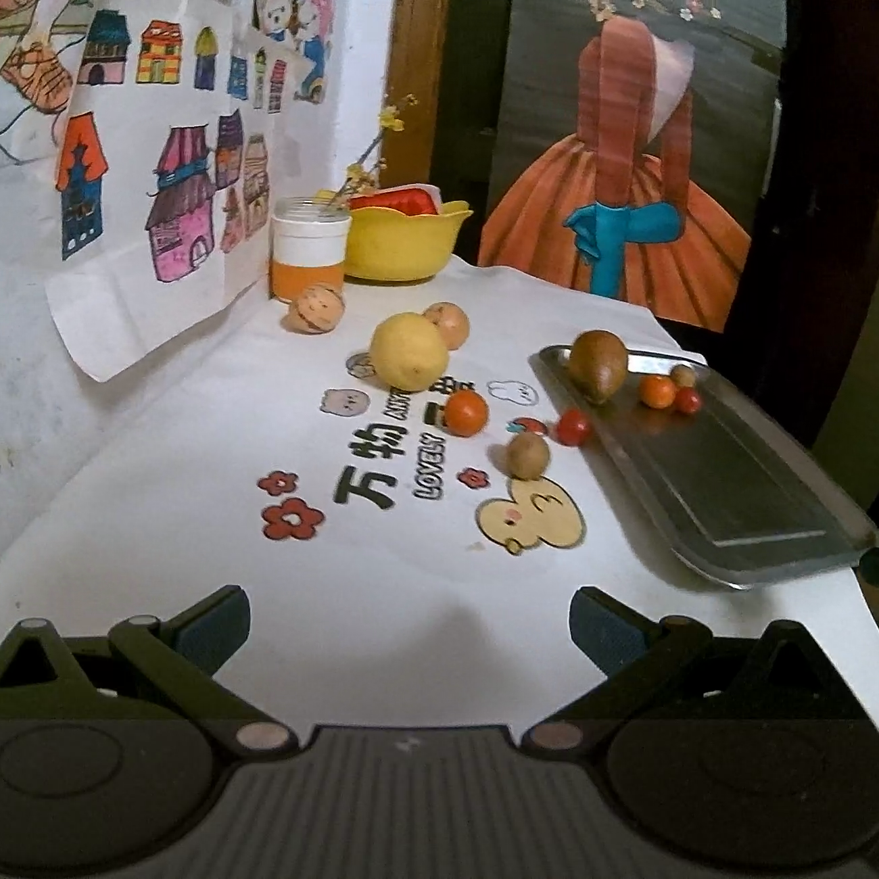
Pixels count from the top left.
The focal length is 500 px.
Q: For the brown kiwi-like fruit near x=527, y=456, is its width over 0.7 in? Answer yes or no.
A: Yes.
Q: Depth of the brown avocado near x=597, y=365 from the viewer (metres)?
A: 0.363 m or so.
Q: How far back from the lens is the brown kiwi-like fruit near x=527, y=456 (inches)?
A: The depth is 11.0 in.
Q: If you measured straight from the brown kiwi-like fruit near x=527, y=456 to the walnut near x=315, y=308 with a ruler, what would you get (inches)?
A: Somewhere around 9.5 in.
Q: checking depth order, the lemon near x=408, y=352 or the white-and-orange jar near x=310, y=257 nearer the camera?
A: Looks like the lemon.
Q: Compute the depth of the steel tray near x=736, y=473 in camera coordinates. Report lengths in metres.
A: Around 0.315 m.
